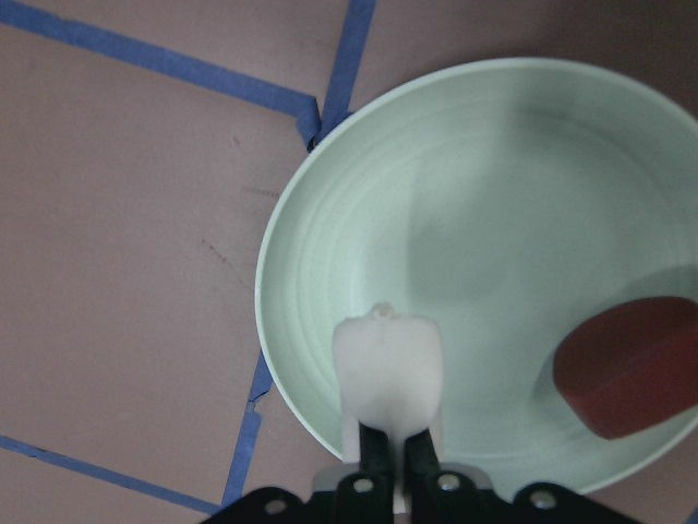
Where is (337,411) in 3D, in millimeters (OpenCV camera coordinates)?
(-7, 71, 245)

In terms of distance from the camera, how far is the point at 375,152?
201 mm

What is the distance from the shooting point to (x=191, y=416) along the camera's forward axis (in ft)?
0.911

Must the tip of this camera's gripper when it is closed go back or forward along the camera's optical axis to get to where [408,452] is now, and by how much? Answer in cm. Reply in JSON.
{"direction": "back", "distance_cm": 2.8}

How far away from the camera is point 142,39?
0.207m

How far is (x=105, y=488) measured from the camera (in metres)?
0.306

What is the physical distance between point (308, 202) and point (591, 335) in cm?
12.9

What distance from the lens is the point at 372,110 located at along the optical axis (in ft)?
0.588

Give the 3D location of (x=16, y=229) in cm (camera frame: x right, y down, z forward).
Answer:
(-16.4, -1.7, 24.7)

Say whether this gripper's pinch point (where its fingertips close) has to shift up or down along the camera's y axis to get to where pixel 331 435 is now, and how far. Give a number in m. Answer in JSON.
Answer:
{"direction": "down", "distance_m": 0.023}

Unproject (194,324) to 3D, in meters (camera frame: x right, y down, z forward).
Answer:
(-0.079, 0.031, 0.255)

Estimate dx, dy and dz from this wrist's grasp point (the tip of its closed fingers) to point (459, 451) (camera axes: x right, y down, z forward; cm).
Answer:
(4.1, 3.5, 9.0)

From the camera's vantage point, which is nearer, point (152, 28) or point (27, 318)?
point (152, 28)

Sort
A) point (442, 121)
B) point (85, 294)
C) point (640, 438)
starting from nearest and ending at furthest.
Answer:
point (442, 121)
point (640, 438)
point (85, 294)

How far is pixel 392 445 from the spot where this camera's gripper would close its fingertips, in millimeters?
22

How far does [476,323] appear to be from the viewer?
23.3 cm

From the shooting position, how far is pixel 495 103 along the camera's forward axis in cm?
18.6

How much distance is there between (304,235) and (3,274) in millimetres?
164

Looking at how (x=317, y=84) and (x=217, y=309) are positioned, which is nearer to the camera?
(x=317, y=84)

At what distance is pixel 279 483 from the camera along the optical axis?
0.944 ft

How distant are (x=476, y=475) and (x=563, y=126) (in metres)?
0.135

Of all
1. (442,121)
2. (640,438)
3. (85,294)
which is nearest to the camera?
(442,121)

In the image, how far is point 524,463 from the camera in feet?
0.799

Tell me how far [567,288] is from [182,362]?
0.631 feet

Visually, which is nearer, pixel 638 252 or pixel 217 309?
pixel 638 252

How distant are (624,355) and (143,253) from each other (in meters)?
0.214

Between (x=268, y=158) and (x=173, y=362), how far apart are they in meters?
0.122
